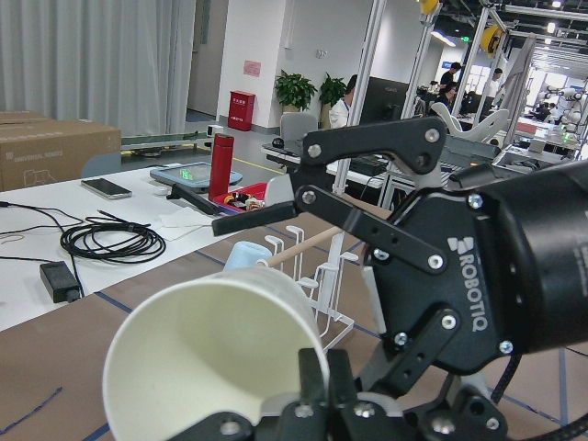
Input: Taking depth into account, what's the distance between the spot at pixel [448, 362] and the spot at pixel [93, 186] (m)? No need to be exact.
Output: 1.36
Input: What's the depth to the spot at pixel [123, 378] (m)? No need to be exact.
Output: 0.17
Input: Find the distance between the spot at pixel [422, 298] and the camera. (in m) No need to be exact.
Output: 0.18
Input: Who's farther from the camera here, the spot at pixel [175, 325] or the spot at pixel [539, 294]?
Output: spot at pixel [175, 325]
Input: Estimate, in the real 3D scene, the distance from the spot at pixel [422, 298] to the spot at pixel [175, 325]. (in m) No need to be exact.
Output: 0.11
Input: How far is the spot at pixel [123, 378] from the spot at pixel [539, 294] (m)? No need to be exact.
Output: 0.16
